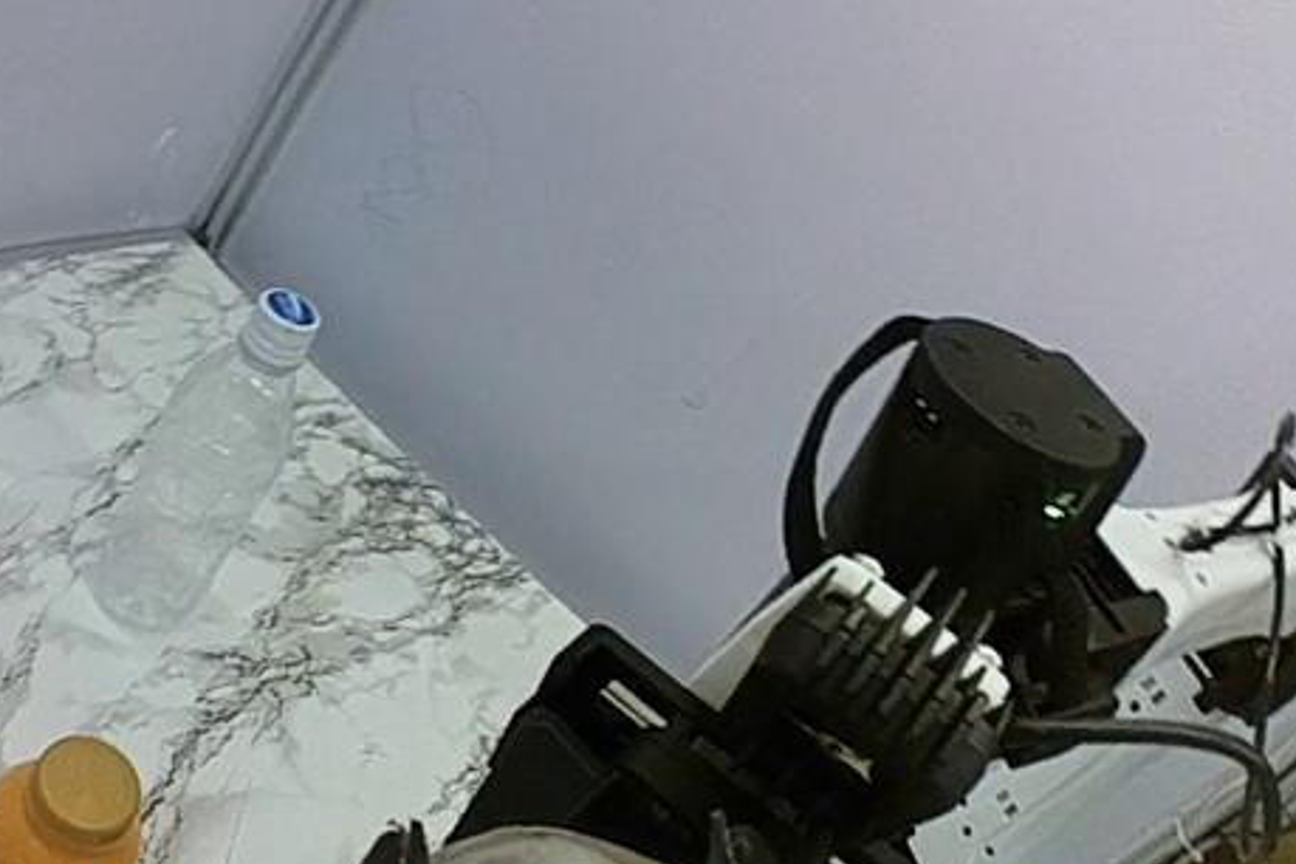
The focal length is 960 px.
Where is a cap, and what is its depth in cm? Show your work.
Position in the image: (278, 331)
Endpoints: (262, 366), (297, 295)
Span in the image = sqrt((297 - 262)^2 + (366 - 295)^2) = 79 px
True span ≈ 3.6 cm
Depth = focal length * true span / span in the image = 960 * 3.6 / 79 = 43.7 cm
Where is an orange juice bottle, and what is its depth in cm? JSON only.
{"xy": [57, 848], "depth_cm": 27.2}
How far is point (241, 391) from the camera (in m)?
0.415
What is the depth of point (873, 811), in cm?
13.3
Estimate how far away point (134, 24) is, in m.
0.611
